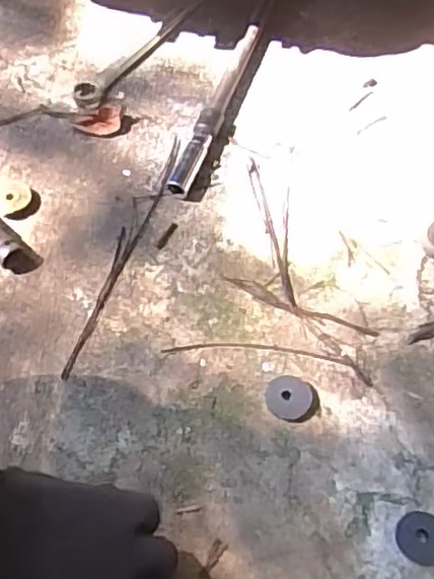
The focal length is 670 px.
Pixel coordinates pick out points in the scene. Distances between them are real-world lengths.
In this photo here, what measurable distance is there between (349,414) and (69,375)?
0.200 metres

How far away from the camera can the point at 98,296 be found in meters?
0.516

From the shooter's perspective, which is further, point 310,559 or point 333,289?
point 333,289

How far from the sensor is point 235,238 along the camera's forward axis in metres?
0.542

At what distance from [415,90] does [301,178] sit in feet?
0.480

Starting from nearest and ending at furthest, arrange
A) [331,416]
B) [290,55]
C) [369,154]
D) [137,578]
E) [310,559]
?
[137,578] < [310,559] < [331,416] < [369,154] < [290,55]

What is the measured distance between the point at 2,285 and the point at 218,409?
0.647ft

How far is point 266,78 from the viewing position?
63.6cm

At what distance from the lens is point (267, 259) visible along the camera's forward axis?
0.530 metres

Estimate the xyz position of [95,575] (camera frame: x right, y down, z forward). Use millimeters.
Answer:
(-64, 150, 353)

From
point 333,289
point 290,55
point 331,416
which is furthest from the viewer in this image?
point 290,55

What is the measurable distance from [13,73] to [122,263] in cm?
24.8

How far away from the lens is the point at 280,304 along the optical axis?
51.0 centimetres

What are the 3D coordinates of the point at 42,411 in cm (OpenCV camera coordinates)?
(-12.4, 8.6, 47.2)

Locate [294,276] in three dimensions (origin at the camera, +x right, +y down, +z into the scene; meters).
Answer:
(0.060, -0.010, 0.523)

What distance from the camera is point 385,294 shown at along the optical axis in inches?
20.28

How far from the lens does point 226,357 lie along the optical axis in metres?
0.491

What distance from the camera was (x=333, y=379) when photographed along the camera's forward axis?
479 mm

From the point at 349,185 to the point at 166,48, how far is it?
234 millimetres

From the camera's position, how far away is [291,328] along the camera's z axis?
19.71 inches

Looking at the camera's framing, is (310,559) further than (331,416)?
No

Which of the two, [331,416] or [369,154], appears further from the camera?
[369,154]

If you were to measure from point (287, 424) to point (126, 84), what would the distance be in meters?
0.356
